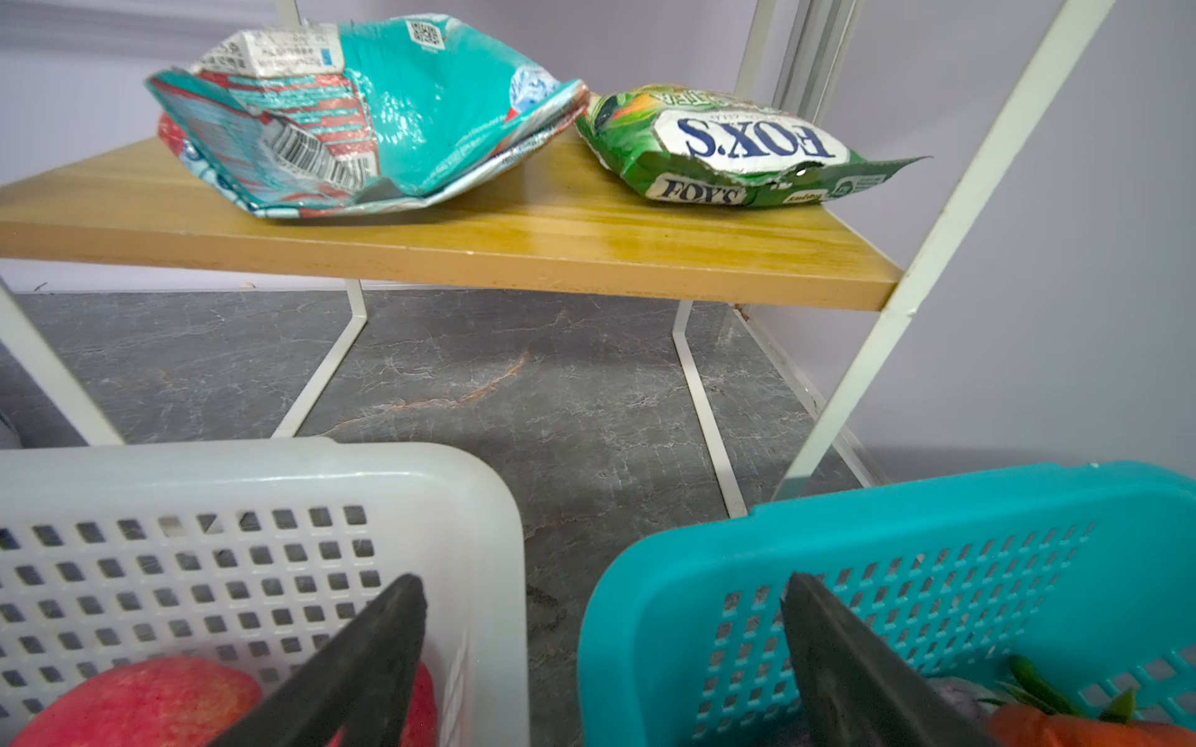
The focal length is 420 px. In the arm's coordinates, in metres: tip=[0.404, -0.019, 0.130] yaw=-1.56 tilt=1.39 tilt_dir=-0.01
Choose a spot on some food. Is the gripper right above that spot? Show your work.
Food: pixel (164, 701)
Spot straight below the gripper: (595, 634)
Offset right in the image ≈ -0.121 m
Offset up in the image ≈ -0.002 m
Image right, in the arm's axes = (cos(yaw), sin(yaw)) = (cos(-1.56), sin(-1.56)) = (0.011, -1.000)
Image up, in the arm's axes = (-sin(yaw), cos(yaw)) = (1.000, 0.011)
Move = offset right · image right + offset up · image up = -0.121 · (0.011, -1.000) + (-0.002) · (1.000, 0.011) = (-0.003, 0.121) m
Target = tip + move = (0.404, -0.019) + (-0.003, 0.121) = (0.401, 0.102) m
Distance to move = √((-0.003)² + 0.121²) = 0.121 m
Lined up (within 0.02 m)? 0.121 ≥ 0.02, so no
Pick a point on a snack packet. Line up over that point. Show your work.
Snack packet: pixel (695, 146)
Spot straight below the gripper: (595, 634)
Offset right in the image ≈ 0.032 m
Offset up in the image ≈ 0.124 m
Image right, in the arm's axes = (cos(yaw), sin(yaw)) = (cos(-1.56), sin(-1.56)) = (0.011, -1.000)
Image up, in the arm's axes = (-sin(yaw), cos(yaw)) = (1.000, 0.011)
Move = offset right · image right + offset up · image up = 0.032 · (0.011, -1.000) + 0.124 · (1.000, 0.011) = (0.124, -0.031) m
Target = tip + move = (0.404, -0.019) + (0.124, -0.031) = (0.528, -0.050) m
Distance to move = √(0.124² + (-0.031)²) = 0.128 m
Lined up before the move (within 0.02 m)? 0.128 ≥ 0.02, so no
